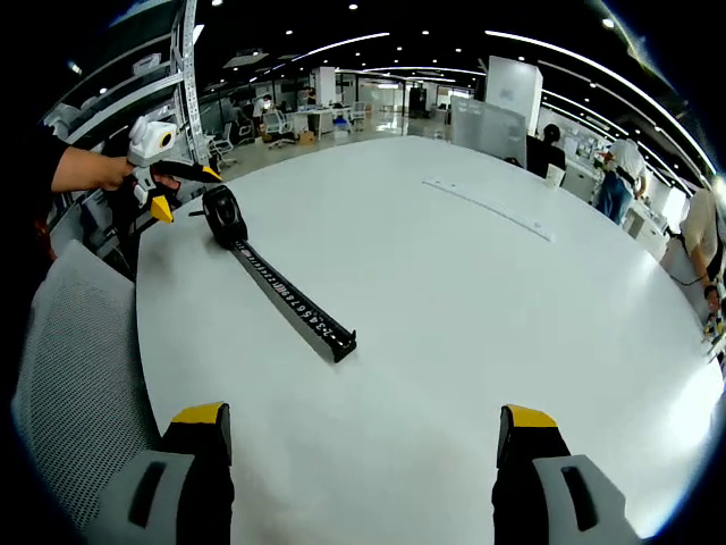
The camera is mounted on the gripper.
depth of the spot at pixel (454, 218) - 34.1 centimeters
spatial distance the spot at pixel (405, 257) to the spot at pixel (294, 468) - 24.0 centimeters
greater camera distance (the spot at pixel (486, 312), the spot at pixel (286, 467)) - The spot at pixel (486, 312)
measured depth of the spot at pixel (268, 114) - 346.2 centimeters
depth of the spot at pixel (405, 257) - 27.7 centimeters
